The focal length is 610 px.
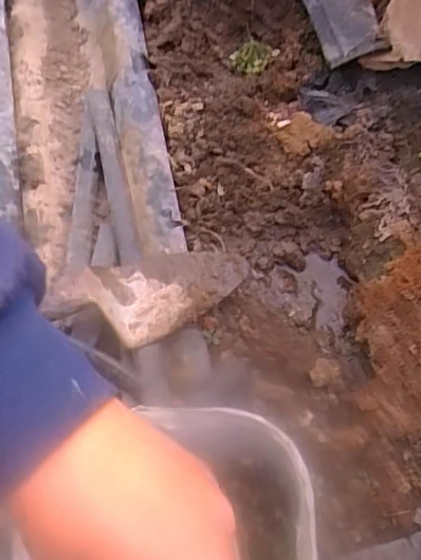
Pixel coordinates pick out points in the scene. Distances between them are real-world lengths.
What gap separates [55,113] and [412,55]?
1.226ft

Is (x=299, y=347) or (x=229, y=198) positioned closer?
(x=299, y=347)

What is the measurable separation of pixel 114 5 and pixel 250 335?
1.339 ft

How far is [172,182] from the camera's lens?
1.963 ft

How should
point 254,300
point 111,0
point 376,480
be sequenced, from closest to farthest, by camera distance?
point 376,480, point 254,300, point 111,0

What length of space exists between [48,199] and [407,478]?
16.86 inches

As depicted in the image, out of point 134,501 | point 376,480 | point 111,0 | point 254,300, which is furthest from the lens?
point 111,0

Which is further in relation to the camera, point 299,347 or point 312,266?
point 312,266

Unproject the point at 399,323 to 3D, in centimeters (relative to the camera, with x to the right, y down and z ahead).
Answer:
(15.4, 3.6, 49.6)

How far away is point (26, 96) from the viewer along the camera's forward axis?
0.674m

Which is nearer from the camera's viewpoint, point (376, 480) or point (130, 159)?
point (376, 480)

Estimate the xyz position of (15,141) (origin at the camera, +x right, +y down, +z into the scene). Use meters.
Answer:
(-0.201, -0.143, 0.634)

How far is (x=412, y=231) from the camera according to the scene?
0.523 m

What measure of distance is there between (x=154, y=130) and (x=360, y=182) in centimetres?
21.0

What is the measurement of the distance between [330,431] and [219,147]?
0.298m

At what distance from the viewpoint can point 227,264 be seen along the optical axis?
21.45 inches

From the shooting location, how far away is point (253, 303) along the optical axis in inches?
21.71

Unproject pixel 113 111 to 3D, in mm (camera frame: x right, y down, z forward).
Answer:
(-103, -179, 653)

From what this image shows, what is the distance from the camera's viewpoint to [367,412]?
49.7 centimetres

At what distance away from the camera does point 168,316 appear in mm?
528

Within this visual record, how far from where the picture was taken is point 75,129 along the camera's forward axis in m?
0.671

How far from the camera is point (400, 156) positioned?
0.562 m

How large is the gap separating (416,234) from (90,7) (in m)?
0.465
